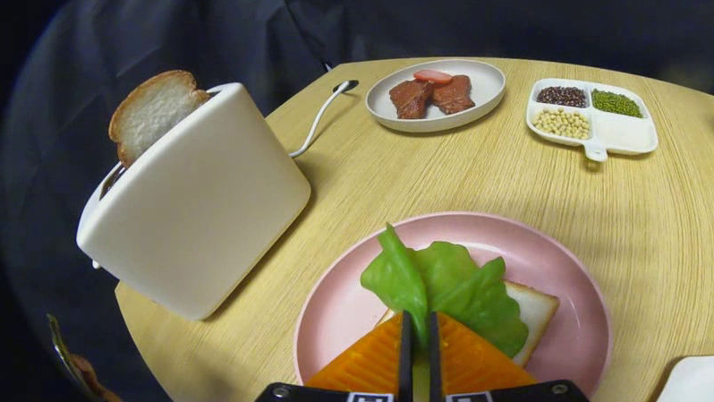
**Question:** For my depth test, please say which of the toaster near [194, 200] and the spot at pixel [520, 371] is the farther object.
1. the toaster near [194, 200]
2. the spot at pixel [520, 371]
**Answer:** 1

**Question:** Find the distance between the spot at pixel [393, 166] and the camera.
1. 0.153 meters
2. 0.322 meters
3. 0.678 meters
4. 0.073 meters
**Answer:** 2

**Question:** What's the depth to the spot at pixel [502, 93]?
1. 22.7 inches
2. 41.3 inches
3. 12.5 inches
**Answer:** 3

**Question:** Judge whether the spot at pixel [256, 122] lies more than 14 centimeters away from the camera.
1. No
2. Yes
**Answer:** 2

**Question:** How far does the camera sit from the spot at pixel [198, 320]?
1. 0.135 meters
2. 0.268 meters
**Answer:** 2

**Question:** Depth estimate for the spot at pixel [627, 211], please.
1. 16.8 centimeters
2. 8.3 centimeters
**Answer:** 1

